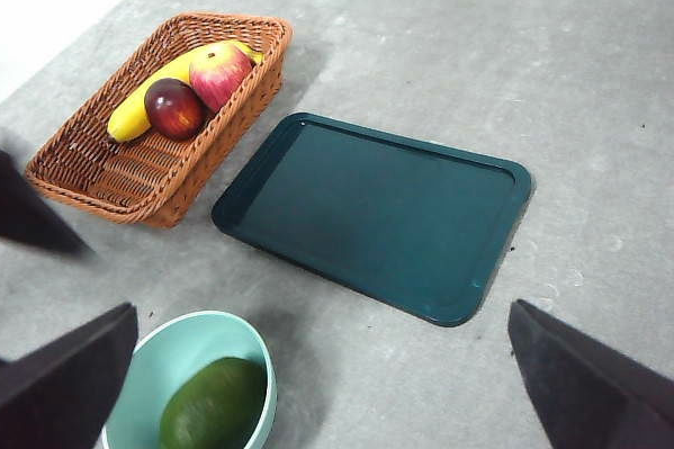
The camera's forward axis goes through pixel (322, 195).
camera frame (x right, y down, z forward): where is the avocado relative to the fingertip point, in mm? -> (-74, 113, 215)
